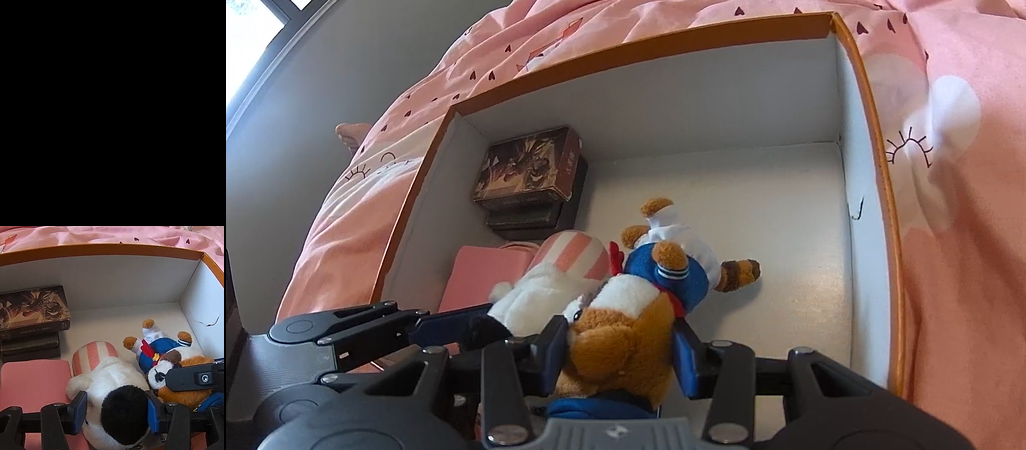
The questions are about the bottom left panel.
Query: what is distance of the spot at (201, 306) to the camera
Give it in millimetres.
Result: 282 millimetres
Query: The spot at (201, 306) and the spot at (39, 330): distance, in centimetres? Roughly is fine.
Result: 23 centimetres
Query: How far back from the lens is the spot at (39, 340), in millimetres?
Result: 211 millimetres
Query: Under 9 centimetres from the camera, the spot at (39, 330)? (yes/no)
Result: No
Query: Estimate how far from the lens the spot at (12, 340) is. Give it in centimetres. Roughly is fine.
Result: 20 centimetres
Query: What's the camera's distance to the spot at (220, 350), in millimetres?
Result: 255 millimetres
